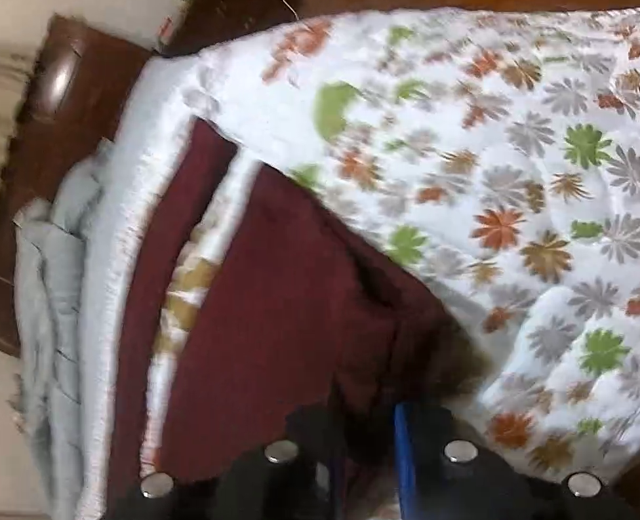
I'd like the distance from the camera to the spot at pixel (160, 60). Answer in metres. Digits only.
1.37
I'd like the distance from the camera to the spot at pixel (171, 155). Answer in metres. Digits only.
0.46
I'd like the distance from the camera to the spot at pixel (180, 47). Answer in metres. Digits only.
1.55
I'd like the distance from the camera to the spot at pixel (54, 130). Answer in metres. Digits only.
1.60
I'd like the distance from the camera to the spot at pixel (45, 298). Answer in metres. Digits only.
1.26
